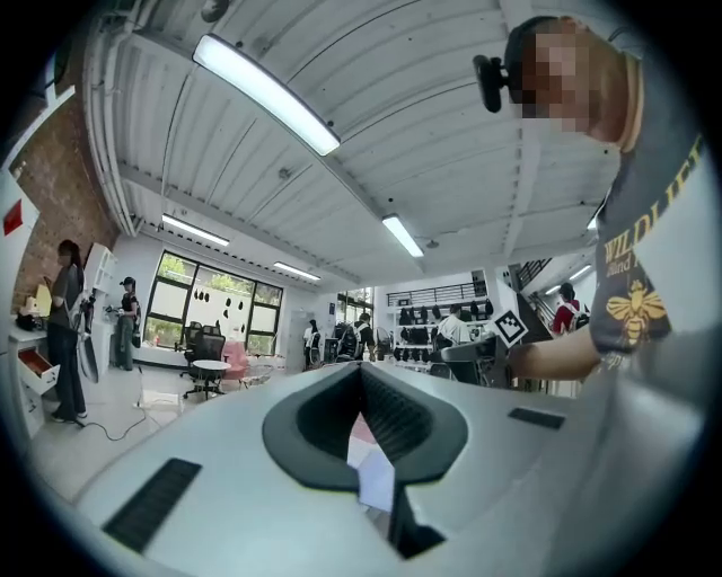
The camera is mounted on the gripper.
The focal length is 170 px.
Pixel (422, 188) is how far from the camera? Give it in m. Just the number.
1.85
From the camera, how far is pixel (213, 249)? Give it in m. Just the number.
3.40
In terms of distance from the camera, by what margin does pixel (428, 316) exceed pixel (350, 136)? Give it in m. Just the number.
2.02
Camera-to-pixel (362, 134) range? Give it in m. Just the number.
1.26
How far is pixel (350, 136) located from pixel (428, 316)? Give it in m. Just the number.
3.21
